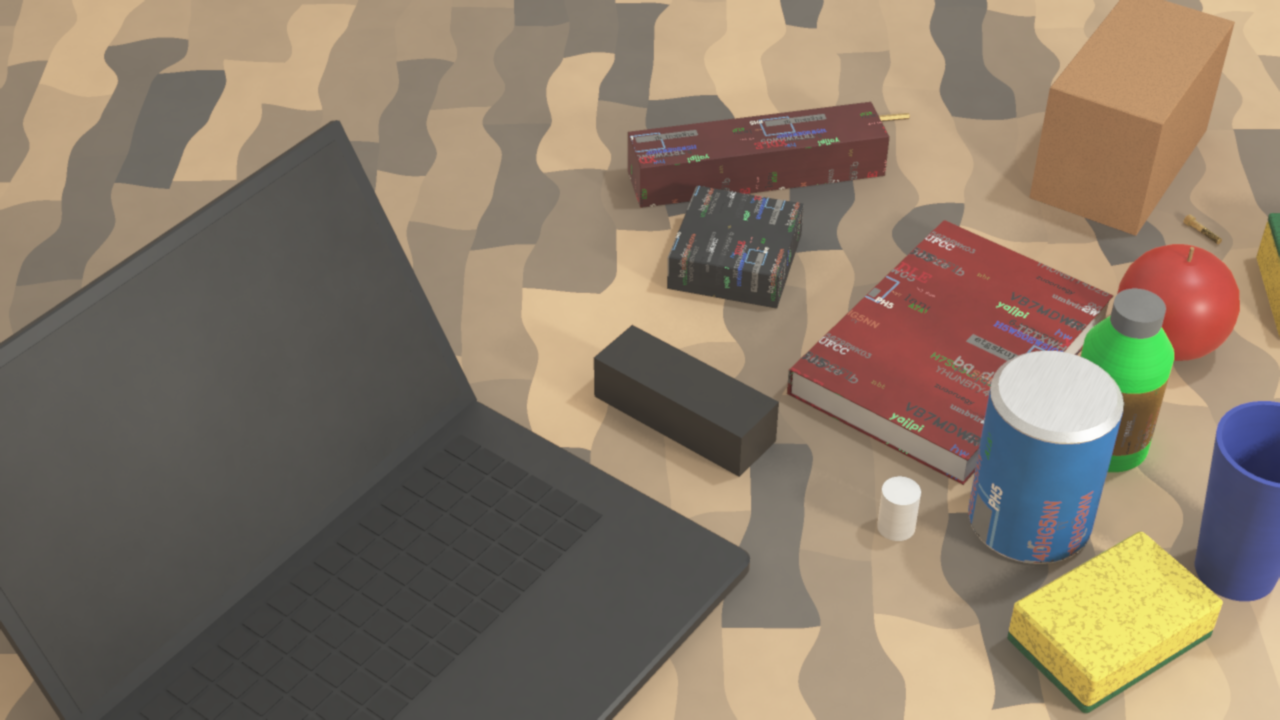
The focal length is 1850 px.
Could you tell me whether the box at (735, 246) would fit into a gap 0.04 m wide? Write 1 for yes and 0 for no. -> 0
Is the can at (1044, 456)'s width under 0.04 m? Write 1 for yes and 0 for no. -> 0
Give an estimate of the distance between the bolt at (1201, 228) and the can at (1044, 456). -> 0.4 m
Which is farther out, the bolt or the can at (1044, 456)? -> The bolt
